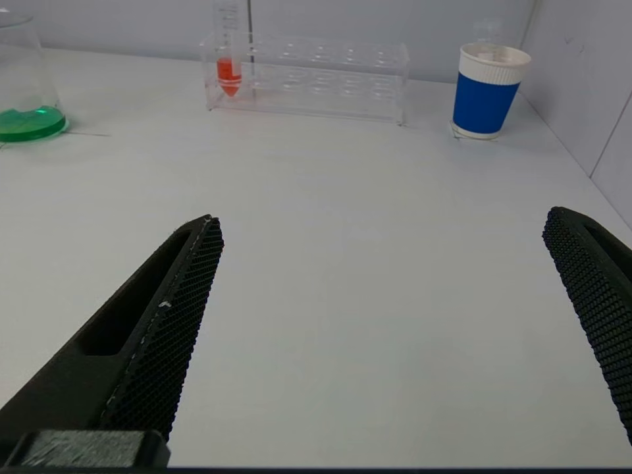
From where the camera is, is pixel x=498, y=376 the more distant one compared to pixel x=309, y=141?

No

From where the camera is, is pixel x=399, y=239 the more distant one compared to pixel x=474, y=413?

Yes

From where the camera is, is pixel x=503, y=418 the more distant one compared to pixel x=135, y=151?

No

please estimate depth for pixel x=153, y=165
I need it in centimetres.

42.0 cm

